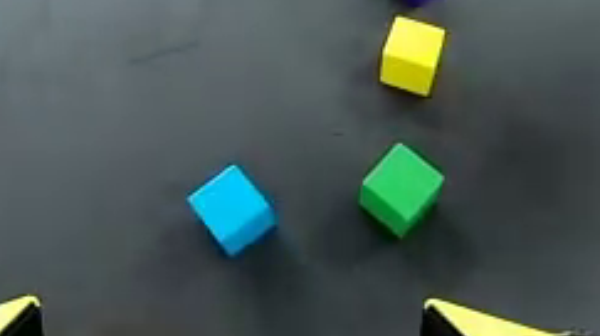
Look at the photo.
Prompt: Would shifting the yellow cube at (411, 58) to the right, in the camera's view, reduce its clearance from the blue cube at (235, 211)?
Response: no

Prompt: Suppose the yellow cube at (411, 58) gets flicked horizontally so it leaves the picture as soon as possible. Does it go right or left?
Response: right

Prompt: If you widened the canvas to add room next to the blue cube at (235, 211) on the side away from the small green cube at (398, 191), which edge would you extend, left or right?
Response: left

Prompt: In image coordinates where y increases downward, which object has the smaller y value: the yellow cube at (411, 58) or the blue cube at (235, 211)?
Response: the yellow cube

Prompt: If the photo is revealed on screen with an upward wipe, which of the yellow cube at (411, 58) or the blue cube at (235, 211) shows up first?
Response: the blue cube

